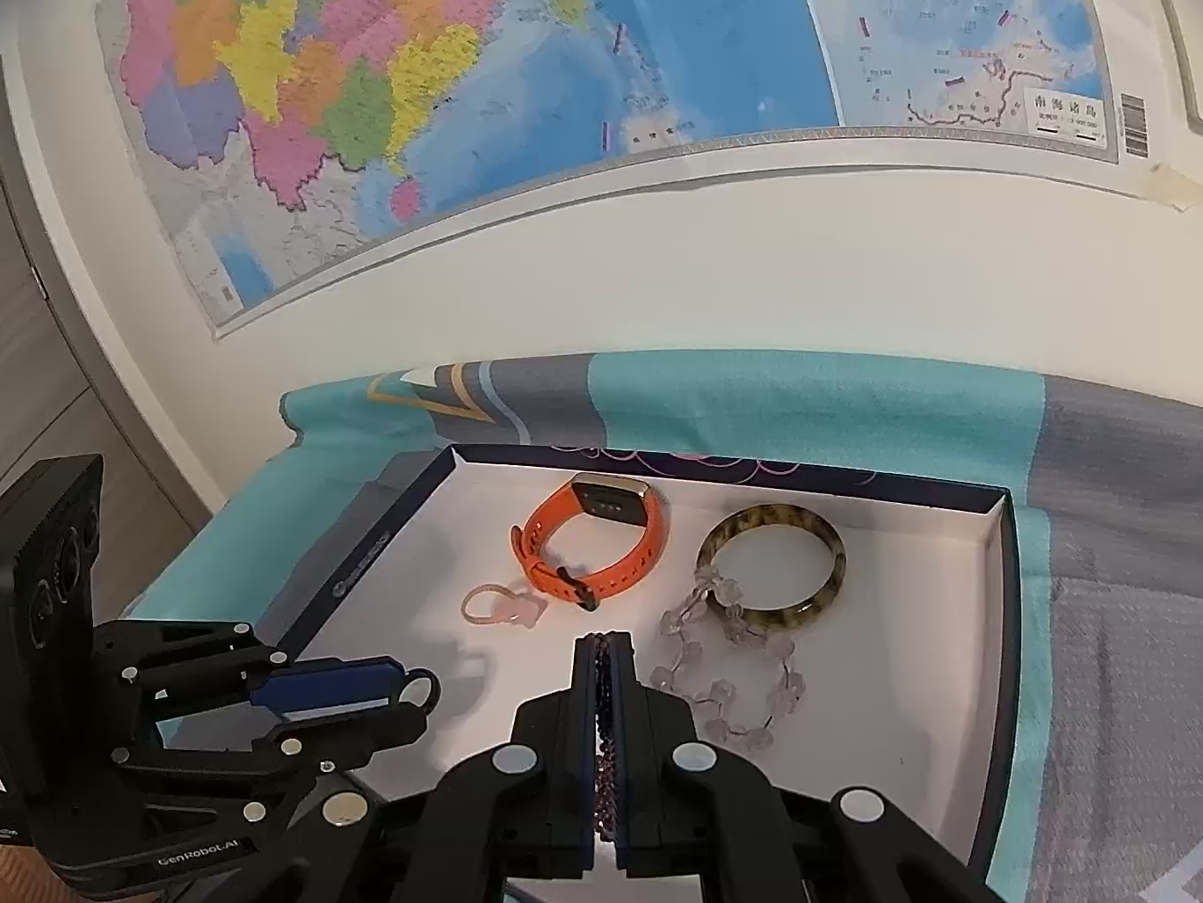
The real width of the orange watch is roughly 3 inches.
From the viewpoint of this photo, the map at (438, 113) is 10 inches away.
